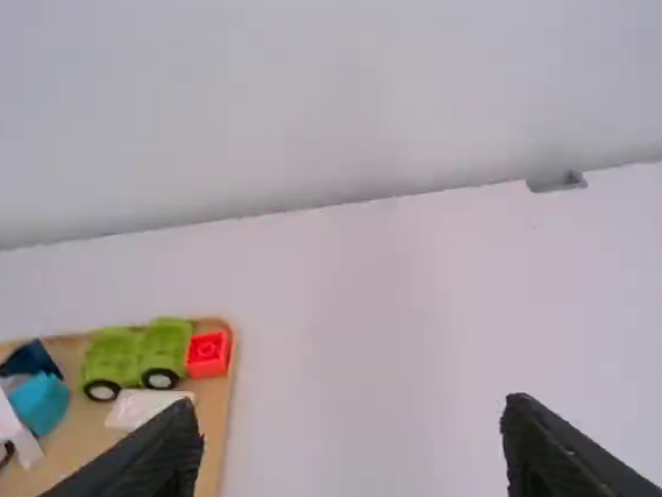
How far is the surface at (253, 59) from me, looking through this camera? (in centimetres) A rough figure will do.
about 47 cm
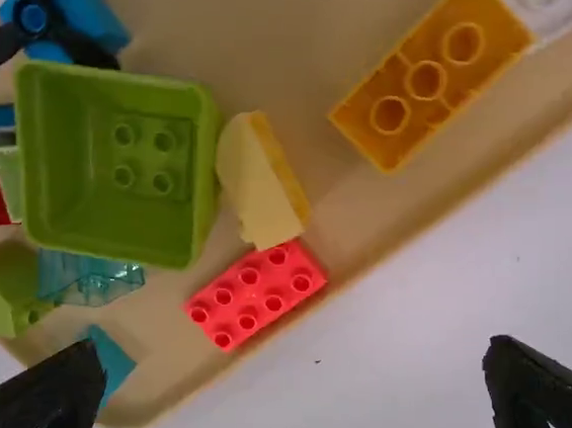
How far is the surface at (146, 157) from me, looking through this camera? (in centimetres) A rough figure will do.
about 16 cm
